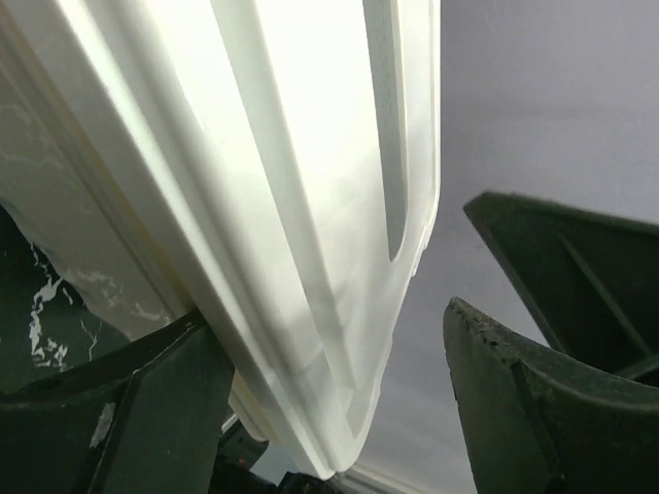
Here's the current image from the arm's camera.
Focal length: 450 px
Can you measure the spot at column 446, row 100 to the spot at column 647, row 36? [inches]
7.2 in
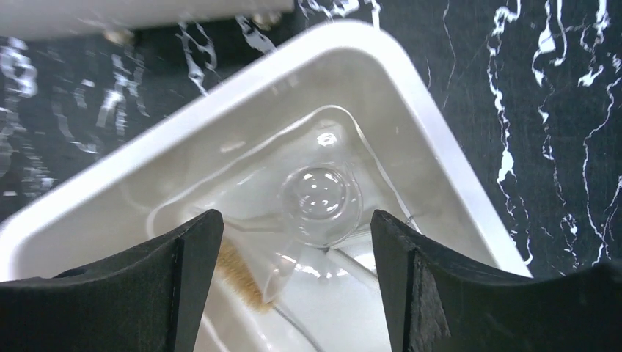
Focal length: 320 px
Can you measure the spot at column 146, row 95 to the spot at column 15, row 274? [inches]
7.1 in
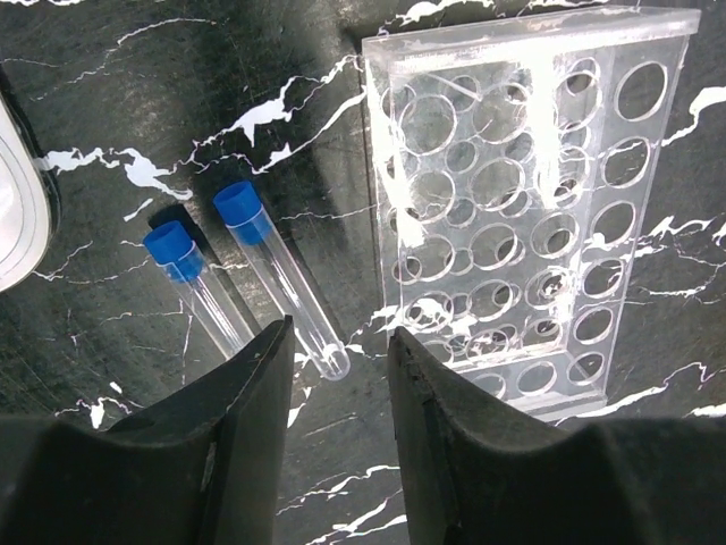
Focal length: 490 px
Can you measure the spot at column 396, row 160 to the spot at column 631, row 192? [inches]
3.6 in
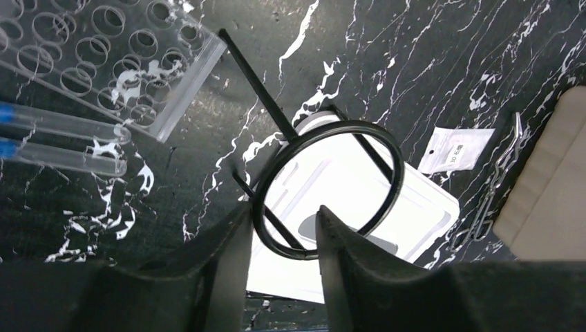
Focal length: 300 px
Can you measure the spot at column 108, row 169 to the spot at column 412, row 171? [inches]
11.9 in
